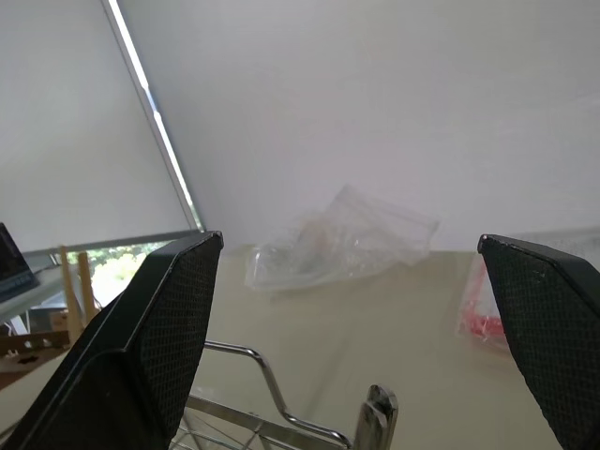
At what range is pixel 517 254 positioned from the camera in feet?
0.278

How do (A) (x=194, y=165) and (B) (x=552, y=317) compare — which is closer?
(B) (x=552, y=317)

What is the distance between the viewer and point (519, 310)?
8.3cm

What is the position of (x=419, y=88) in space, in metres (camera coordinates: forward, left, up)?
(0.585, -0.198, 0.217)

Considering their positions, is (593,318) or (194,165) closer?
(593,318)

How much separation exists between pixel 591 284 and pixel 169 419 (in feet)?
0.267

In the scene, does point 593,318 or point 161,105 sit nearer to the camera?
point 593,318

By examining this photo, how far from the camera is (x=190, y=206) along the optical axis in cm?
98.1

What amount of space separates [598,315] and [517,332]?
0.079 ft

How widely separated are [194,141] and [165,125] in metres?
0.095

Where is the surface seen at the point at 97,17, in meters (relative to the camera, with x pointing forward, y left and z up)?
(0.877, 0.473, 0.499)

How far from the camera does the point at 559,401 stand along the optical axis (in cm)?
7.0

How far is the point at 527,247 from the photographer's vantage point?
0.085 metres

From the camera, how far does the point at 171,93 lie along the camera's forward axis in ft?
2.896

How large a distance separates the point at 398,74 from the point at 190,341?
612 millimetres

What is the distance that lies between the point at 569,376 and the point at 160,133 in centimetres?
98.8

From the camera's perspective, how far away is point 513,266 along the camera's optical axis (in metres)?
0.087

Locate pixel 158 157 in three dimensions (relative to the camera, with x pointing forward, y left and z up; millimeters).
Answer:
(976, 360, 180)

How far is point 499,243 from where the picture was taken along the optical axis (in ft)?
0.302

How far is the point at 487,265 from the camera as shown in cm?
10.0

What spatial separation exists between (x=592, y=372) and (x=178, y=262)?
0.077 m
